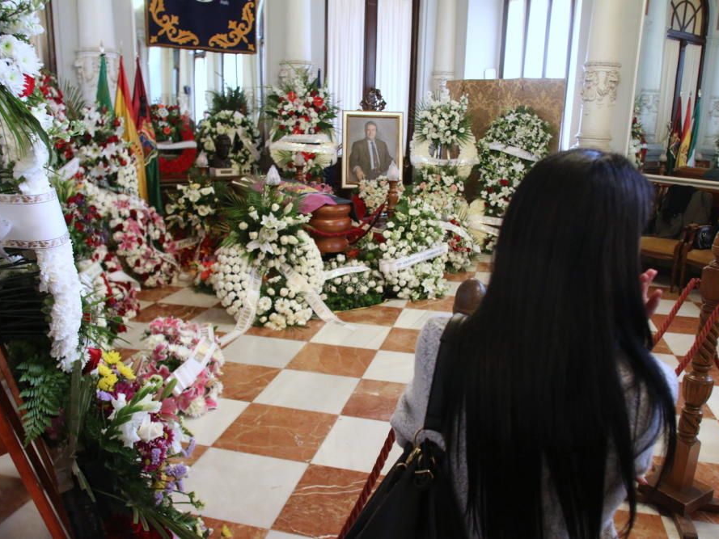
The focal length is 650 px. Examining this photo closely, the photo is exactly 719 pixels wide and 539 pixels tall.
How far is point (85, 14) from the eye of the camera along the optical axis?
691 cm

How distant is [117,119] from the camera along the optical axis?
19.0 feet

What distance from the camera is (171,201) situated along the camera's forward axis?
737cm

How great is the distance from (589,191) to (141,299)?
17.1 feet

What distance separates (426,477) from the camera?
1.26 metres

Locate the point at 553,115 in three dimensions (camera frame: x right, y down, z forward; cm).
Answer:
(235, -186, 784)

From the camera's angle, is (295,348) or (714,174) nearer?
(295,348)

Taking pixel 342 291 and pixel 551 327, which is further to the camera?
pixel 342 291

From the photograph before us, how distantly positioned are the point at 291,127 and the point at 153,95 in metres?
2.02

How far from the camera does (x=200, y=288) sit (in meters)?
6.03

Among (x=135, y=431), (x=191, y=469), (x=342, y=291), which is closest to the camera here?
(x=135, y=431)

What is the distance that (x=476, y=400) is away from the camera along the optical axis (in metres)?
1.17

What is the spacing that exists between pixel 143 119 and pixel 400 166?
304cm

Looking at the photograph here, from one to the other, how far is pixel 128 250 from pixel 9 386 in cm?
385

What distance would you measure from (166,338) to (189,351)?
26 centimetres

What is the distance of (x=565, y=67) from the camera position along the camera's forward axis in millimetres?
9570

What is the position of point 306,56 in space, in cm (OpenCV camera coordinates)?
(-69, -277, 844)

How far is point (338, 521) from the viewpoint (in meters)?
2.72

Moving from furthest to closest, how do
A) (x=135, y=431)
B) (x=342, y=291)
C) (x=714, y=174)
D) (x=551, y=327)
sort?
(x=714, y=174)
(x=342, y=291)
(x=135, y=431)
(x=551, y=327)

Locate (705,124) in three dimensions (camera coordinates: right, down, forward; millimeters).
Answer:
(4260, -1791, 7963)

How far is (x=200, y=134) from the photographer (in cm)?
816

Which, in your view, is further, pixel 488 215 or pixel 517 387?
pixel 488 215

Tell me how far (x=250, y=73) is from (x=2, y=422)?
804 cm
